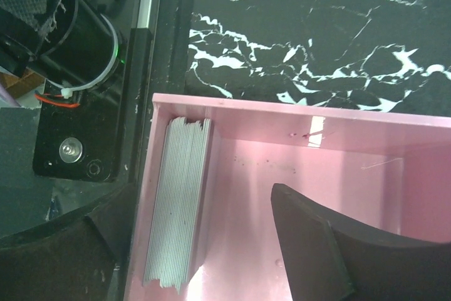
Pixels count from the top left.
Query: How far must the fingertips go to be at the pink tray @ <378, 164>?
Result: Approx. 12.3 centimeters
